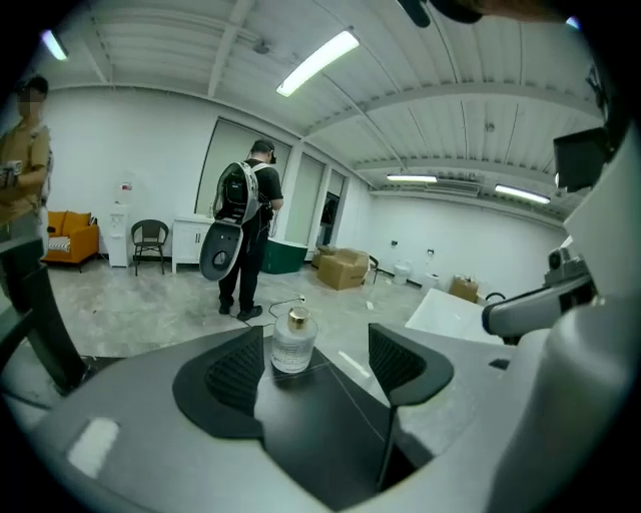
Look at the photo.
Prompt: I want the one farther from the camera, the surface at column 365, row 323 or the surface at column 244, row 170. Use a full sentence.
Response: Looking at the surface at column 365, row 323 and the surface at column 244, row 170, the one further back is the surface at column 365, row 323.

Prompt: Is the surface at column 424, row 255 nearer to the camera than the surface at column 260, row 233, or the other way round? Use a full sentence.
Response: Of the surface at column 260, row 233 and the surface at column 424, row 255, the one in front from the camera's view is the surface at column 260, row 233.

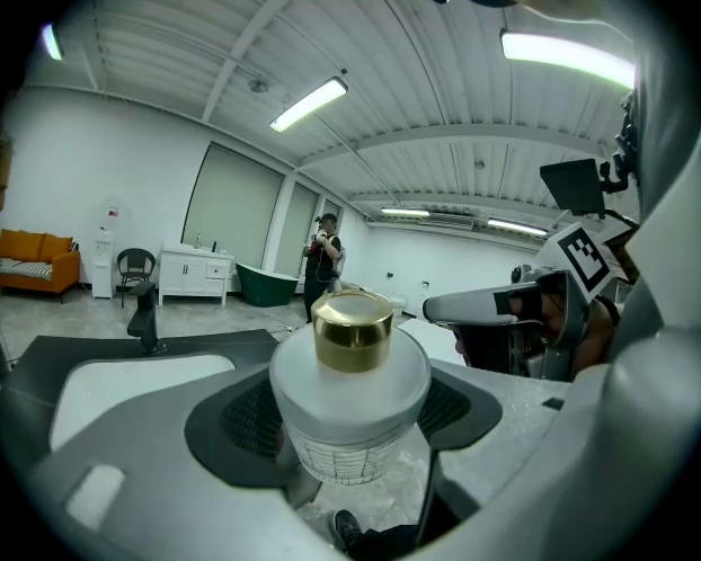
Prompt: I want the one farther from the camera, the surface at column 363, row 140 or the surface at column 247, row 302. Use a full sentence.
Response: Looking at the surface at column 363, row 140 and the surface at column 247, row 302, the one further back is the surface at column 247, row 302.

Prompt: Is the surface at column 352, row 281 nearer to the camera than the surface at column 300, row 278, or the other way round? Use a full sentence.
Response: Of the surface at column 300, row 278 and the surface at column 352, row 281, the one in front from the camera's view is the surface at column 300, row 278.

